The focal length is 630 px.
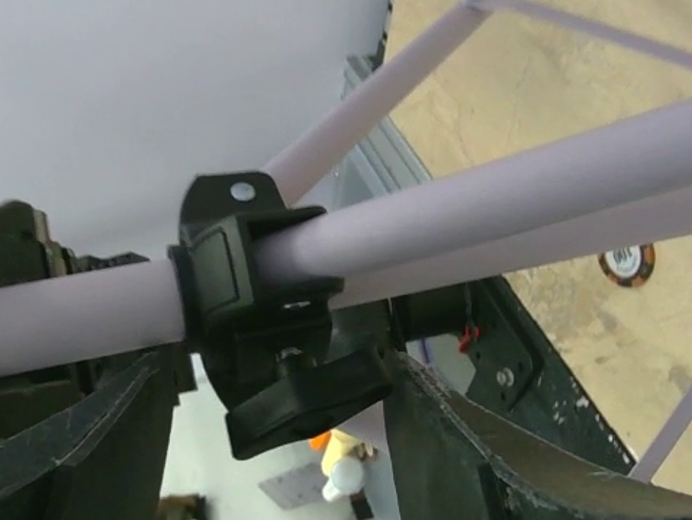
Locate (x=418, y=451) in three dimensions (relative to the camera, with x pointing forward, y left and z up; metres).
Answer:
(0.111, -0.012, -0.034)

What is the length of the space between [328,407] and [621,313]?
31.0 cm

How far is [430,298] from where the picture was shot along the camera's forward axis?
1.662 feet

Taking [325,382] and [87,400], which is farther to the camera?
[325,382]

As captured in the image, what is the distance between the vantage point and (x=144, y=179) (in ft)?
2.247

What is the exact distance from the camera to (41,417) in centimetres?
14.1

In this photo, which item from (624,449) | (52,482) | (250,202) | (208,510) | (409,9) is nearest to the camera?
(52,482)

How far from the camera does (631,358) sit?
15.16 inches

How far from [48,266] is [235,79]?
0.520m

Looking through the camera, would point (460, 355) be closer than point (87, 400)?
No

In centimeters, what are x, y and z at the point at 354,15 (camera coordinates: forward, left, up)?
(64.5, -0.7, 24.5)

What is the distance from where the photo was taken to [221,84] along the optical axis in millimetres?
641

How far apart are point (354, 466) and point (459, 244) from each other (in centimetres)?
77.2

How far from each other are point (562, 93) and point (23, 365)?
0.363 meters

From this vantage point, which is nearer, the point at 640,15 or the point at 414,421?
the point at 414,421

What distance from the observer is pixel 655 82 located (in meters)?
0.339

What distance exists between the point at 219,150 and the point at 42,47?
0.213 metres

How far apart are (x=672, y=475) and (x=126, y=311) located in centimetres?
35.1

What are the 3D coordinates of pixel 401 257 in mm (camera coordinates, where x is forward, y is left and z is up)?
(119, -10, 0)

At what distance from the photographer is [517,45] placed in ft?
1.425

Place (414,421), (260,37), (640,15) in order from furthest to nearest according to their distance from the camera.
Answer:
1. (260,37)
2. (640,15)
3. (414,421)

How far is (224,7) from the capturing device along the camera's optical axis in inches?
23.08

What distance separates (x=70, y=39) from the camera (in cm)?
54.8
